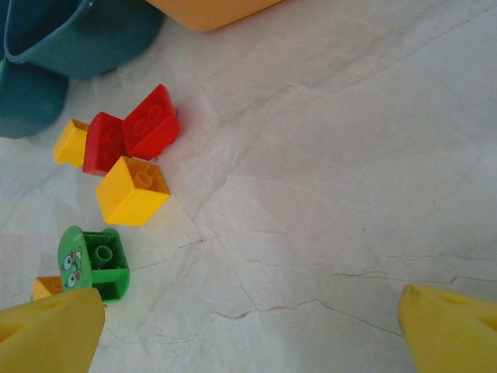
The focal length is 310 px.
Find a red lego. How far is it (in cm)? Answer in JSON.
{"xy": [151, 128], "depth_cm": 21.4}
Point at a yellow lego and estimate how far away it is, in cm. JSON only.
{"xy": [132, 192], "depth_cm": 20.1}
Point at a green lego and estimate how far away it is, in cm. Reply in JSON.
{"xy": [92, 259], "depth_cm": 22.6}
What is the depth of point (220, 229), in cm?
19.4
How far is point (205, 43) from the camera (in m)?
0.232
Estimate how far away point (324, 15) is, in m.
0.177
